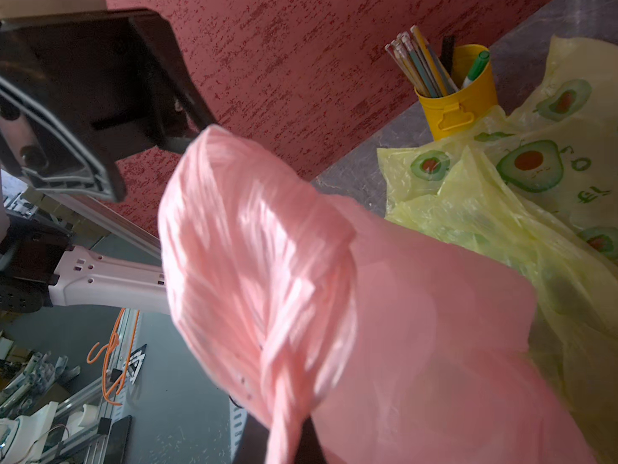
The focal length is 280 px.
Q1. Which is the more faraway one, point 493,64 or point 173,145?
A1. point 493,64

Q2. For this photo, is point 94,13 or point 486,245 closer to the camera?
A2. point 94,13

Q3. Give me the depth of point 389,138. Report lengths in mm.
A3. 591

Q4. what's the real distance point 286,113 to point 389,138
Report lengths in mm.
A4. 214

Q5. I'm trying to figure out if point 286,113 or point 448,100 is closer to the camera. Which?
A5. point 448,100

